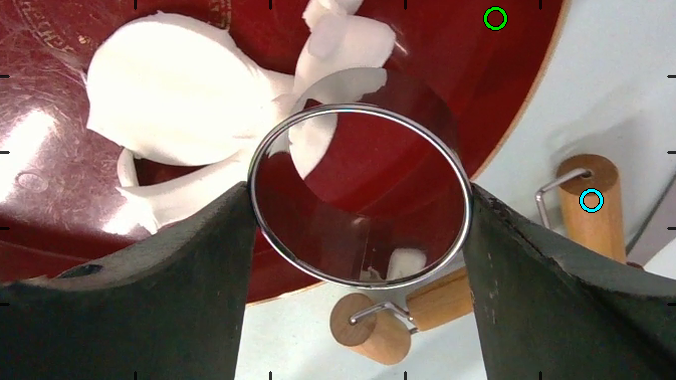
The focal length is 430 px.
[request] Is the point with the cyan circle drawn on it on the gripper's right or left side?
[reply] right
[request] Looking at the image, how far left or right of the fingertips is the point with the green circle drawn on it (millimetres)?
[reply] right 54
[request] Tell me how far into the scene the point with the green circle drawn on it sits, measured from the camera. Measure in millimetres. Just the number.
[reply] 172
